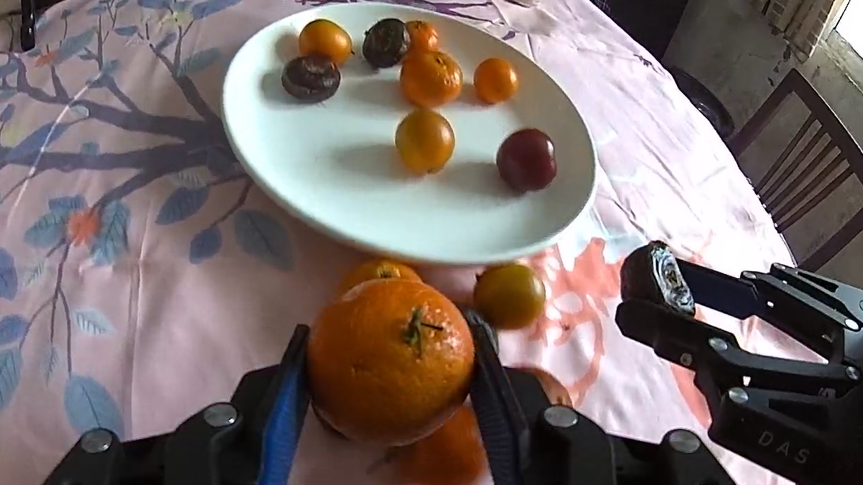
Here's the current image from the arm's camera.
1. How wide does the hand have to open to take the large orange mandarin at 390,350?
0.039 m.
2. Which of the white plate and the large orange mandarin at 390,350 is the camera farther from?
The white plate.
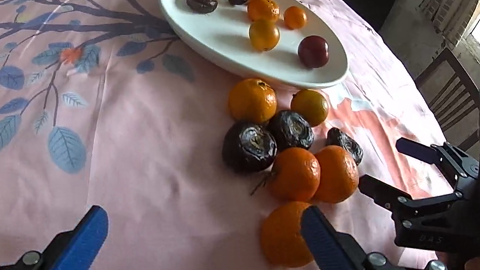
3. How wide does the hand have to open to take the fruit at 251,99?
0.040 m.
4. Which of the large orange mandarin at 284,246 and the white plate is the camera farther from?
The white plate.
